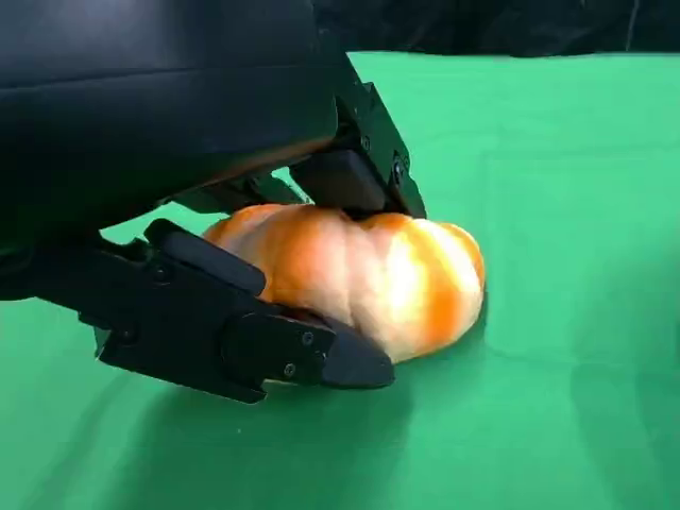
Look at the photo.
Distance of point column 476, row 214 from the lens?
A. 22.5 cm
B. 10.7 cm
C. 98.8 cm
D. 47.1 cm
A. 22.5 cm
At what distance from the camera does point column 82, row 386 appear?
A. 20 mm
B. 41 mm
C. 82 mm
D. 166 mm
D. 166 mm
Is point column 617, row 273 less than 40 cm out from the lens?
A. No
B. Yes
B. Yes
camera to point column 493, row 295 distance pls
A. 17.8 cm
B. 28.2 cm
A. 17.8 cm
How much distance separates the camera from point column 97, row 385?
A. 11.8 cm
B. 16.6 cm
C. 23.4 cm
B. 16.6 cm
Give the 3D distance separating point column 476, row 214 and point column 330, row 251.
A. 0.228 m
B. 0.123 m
B. 0.123 m
